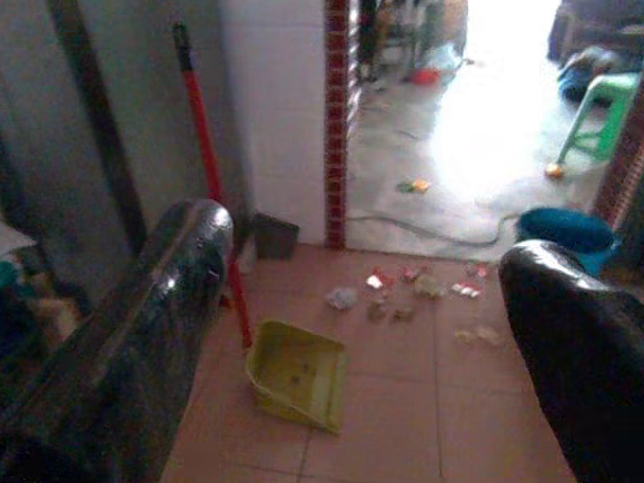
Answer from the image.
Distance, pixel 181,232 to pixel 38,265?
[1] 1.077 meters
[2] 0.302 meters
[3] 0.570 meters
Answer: 1
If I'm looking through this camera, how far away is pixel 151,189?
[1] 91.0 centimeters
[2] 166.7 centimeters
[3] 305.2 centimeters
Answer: 1
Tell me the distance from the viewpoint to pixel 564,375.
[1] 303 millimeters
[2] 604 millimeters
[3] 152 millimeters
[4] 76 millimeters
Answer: 4
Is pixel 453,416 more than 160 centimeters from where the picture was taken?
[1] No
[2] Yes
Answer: 1
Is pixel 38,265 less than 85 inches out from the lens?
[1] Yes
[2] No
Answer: 1
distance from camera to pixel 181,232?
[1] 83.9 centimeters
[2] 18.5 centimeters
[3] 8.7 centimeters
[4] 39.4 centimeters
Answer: 3
